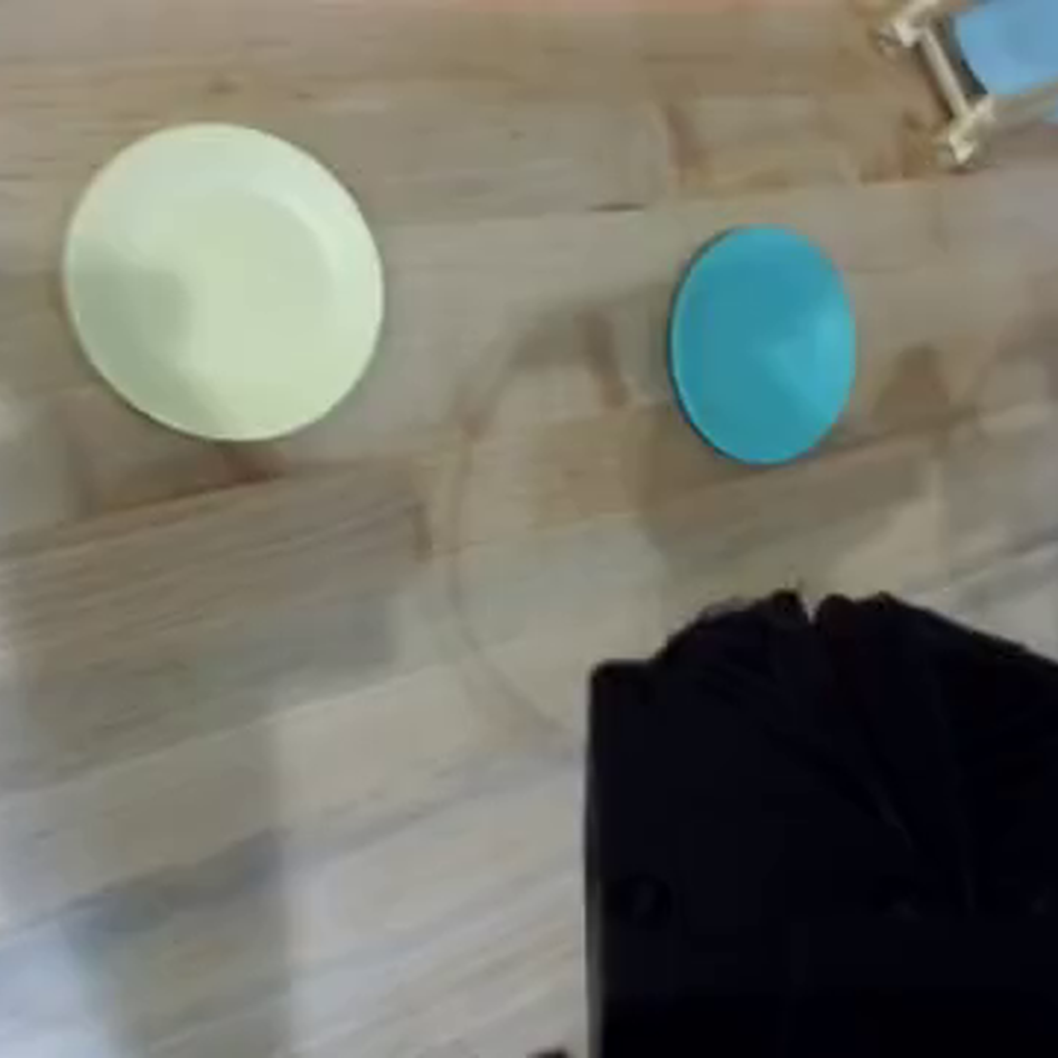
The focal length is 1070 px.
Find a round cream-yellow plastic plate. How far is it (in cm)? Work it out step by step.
Pixel: (224, 265)
Opposite edges: (66, 282), (380, 282)
Apparent size = 380 − 66 = 314 px
True size ≈ 11.3 cm
Depth = focal length × true size ÷ apparent size = 1070 × 11.3 ÷ 314 = 38.5 cm
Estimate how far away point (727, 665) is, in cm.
16.8
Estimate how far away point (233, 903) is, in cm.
42.3
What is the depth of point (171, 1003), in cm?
41.5
